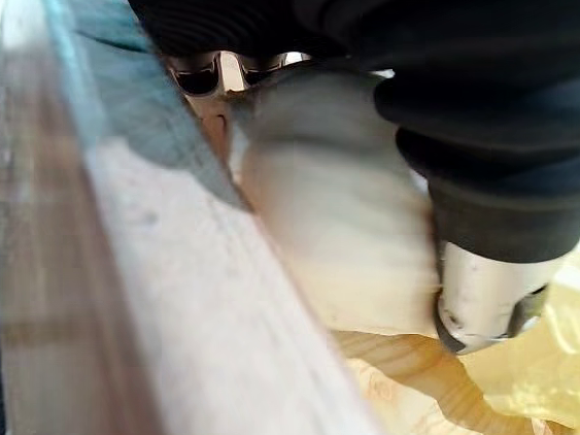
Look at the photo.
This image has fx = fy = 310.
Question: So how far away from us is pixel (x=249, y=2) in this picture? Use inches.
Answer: Approx. 2.8 inches

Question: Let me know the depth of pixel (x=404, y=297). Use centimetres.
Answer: Approx. 7.8 centimetres

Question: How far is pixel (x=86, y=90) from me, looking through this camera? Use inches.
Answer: Approx. 2.5 inches

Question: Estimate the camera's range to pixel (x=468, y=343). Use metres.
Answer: Approx. 0.081 metres

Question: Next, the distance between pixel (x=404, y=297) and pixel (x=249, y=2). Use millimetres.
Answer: Approx. 79 millimetres

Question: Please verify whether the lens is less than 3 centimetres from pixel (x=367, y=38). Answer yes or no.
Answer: No

